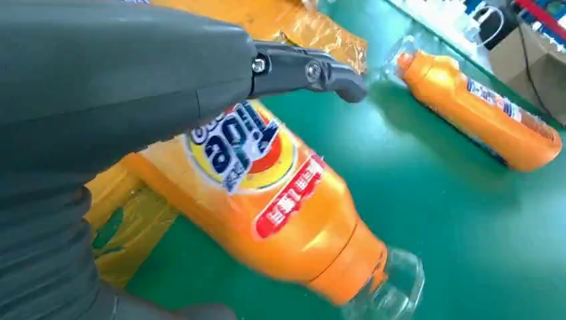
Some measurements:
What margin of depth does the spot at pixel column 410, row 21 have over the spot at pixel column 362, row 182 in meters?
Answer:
0.37
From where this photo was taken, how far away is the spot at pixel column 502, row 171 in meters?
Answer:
0.44
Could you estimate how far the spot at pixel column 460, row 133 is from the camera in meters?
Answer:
0.45
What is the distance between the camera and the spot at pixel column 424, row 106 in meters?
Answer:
0.44
